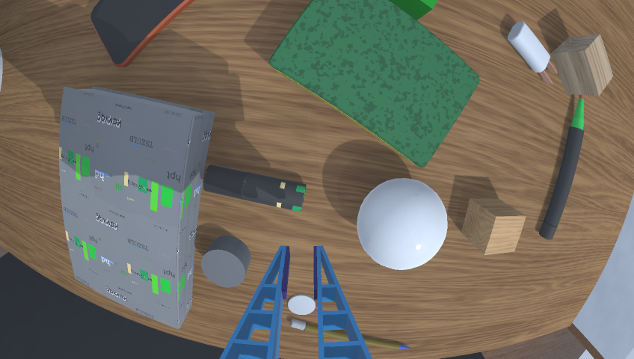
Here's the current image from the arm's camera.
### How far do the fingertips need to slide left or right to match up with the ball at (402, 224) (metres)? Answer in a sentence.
The arm's lateral step to align the jaws with the ball at (402, 224) is 0.052 m to the right.

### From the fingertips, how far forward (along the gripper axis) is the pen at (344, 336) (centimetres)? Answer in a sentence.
Along the gripper's pointing direction, the pen at (344, 336) lies ahead of the fingertips by 2.7 cm.

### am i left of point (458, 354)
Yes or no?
Yes.

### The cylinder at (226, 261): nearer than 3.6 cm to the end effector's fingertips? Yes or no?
No.

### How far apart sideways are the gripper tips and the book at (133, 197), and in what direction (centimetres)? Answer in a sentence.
To line the gripper up with the book at (133, 197), it needs to move 11.0 cm to the left.

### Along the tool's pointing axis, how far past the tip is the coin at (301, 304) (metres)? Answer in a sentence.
Along where the gripper points, the separation between its tips and the coin at (301, 304) is 0.037 m.

